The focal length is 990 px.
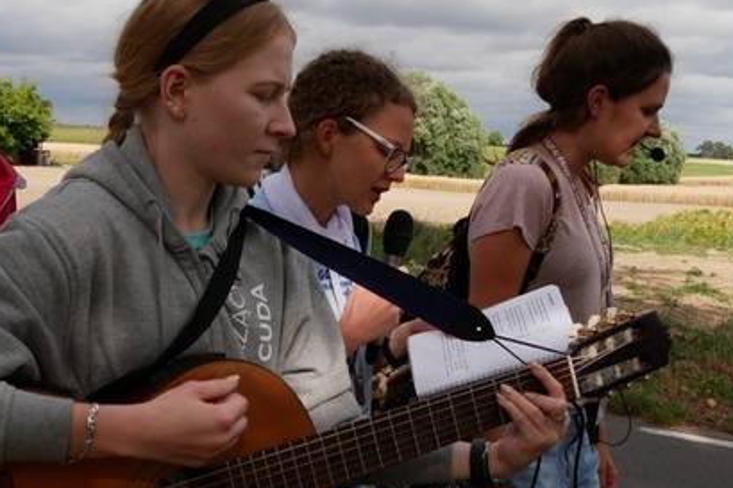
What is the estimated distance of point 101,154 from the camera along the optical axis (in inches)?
67.3

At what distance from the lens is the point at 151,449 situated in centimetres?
153

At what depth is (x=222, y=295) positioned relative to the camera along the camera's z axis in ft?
5.51

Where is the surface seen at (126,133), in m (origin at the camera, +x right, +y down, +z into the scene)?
(-0.43, -0.20, 1.76)

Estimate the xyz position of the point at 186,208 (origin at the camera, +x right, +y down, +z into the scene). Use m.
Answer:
(-0.32, -0.06, 1.74)

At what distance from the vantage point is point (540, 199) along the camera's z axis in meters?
2.42

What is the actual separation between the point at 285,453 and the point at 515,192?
0.98 meters

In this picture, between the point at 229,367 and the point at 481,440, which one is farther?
the point at 481,440

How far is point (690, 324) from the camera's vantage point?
9486mm

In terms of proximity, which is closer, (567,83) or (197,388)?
(197,388)

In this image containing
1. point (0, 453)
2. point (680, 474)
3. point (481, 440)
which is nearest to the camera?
point (0, 453)

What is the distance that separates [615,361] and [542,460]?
0.50 meters

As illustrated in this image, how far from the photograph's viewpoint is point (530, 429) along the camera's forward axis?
1.95 metres

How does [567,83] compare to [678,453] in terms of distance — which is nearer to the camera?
[567,83]

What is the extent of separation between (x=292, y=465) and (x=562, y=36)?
5.14ft

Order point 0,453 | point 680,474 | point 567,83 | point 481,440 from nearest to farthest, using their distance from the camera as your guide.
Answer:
1. point 0,453
2. point 481,440
3. point 567,83
4. point 680,474

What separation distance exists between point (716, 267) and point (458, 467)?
14069 millimetres

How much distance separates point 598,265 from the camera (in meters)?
2.56

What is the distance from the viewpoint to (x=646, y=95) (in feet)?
8.59

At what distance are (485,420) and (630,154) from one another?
0.98 m

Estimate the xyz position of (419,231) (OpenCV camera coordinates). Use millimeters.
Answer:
(840, -198, 15882)

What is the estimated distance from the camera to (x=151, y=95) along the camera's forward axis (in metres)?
1.72

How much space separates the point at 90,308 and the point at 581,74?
5.11 ft
